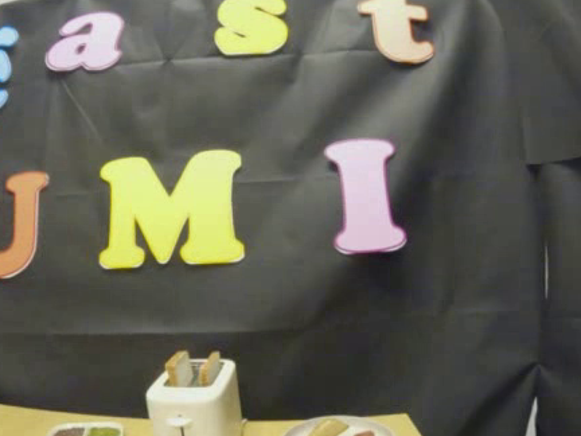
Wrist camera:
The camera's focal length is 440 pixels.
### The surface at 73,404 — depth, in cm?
87.9 centimeters

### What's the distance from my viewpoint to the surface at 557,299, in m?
0.879 meters

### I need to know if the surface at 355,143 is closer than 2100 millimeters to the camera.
yes

